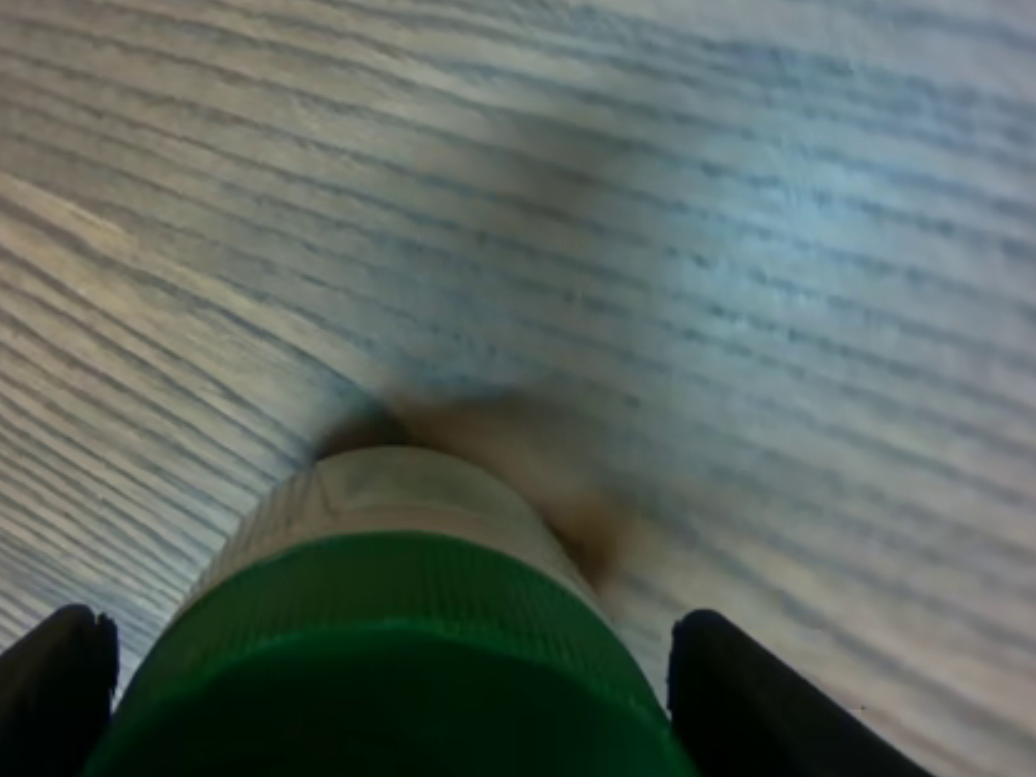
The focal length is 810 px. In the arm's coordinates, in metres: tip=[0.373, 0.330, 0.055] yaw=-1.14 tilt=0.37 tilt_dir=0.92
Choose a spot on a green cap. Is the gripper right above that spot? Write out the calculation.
Green cap: pixel (400, 658)
Going straight down, the gripper lands at: (413, 654)
Offset right in the image ~ 0.002 m
Offset up in the image ~ 0.008 m
Image right, in the arm's axes = (cos(yaw), sin(yaw)) = (cos(-1.14), sin(-1.14)) = (0.418, -0.909)
Image up, in the arm's axes = (-sin(yaw), cos(yaw)) = (0.909, 0.418)
Move = offset right * image right + offset up * image up = 0.002 * (0.418, -0.909) + 0.008 * (0.909, 0.418) = (0.008, 0.002) m
Goal = tip + move = (0.373, 0.330) + (0.008, 0.002) = (0.381, 0.332) m
Length of the move = sqrt(0.008**2 + 0.002**2) = 0.008 m
Lined up (within 0.02 m)? 0.008 < 0.02, so yes
